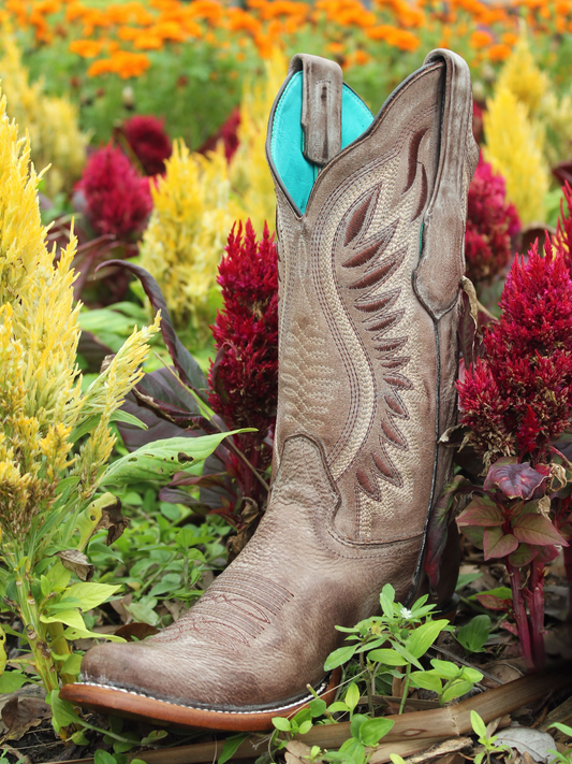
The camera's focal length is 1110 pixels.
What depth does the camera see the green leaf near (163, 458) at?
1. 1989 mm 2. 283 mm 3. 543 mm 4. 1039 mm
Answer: 3
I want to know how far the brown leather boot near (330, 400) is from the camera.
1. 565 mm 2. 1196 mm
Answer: 1
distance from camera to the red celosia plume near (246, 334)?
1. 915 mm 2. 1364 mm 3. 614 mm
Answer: 3
